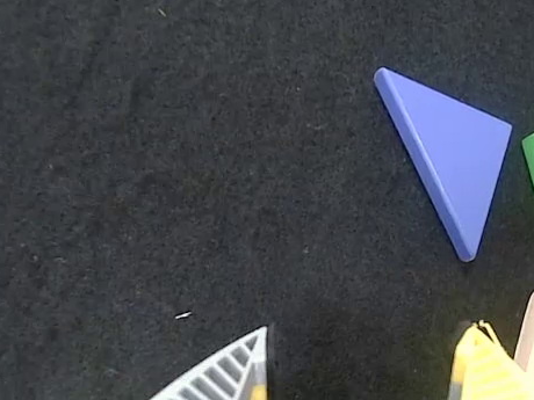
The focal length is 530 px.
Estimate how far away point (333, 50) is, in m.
0.170
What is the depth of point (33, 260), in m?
0.144
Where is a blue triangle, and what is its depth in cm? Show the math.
Position in the image: (450, 154)
Edge pixels: (416, 169), (509, 124)
Size in pixels = sqrt((509 - 416)**2 + (169 - 124)**2) = 103 px
Real size ~ 3.5 cm
Depth = focal length * real size / size in pixels = 530 * 3.5 / 103 = 18.0 cm
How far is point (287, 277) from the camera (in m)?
0.157
